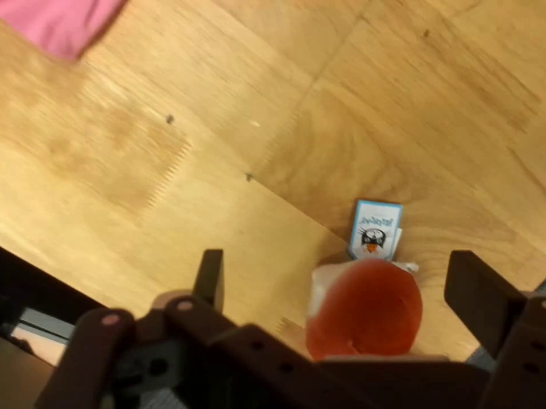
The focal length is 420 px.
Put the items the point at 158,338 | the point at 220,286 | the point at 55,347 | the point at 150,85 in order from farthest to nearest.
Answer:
1. the point at 55,347
2. the point at 150,85
3. the point at 220,286
4. the point at 158,338

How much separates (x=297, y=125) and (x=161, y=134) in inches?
3.59

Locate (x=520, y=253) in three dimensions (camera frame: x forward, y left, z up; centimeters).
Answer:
(31.4, -18.2, -3.6)

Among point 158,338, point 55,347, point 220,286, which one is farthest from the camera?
point 55,347

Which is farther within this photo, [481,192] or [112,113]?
[481,192]

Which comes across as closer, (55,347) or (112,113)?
(112,113)

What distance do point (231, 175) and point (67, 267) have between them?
0.141 m

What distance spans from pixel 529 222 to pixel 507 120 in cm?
7.8

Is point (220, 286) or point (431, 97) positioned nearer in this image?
point (220, 286)

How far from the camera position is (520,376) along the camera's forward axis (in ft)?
0.271

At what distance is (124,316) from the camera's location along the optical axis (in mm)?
107

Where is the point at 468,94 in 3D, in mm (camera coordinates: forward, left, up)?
(278, -127, 72)

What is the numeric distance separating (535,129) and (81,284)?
340 mm

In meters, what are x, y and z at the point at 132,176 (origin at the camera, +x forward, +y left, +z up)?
(0.286, 0.098, 0.019)

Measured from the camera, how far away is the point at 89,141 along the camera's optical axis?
27.6 centimetres

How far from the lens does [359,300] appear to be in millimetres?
246

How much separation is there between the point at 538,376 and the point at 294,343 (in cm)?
26.3

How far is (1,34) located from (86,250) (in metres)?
0.150

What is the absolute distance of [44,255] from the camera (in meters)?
0.300

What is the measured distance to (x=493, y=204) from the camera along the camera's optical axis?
0.991 feet

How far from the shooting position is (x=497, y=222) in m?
0.306

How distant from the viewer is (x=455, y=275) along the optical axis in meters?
0.157

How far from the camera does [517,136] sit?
28.8 cm
